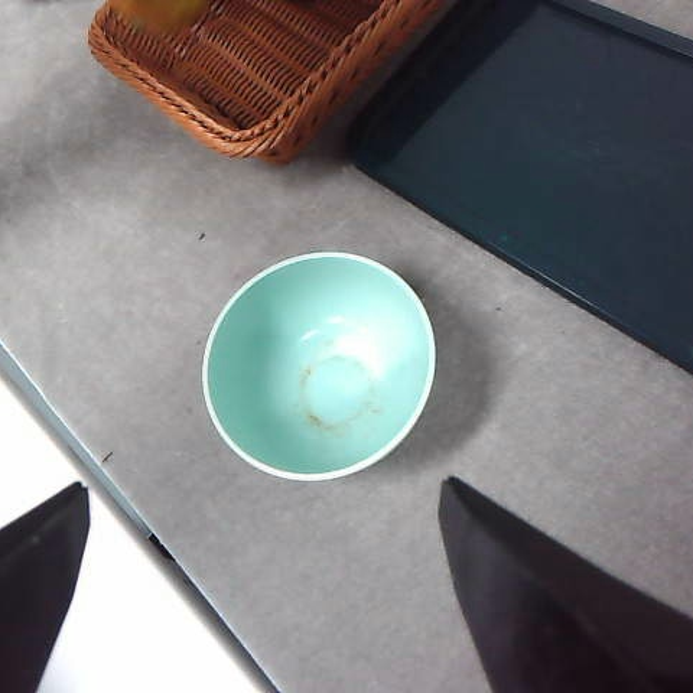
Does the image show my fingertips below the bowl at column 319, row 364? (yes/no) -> yes
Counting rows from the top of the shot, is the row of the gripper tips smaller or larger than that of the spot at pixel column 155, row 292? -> larger
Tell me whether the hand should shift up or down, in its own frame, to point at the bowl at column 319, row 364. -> down
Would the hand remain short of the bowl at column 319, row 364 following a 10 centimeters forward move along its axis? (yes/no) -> yes
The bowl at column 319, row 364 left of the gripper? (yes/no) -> no
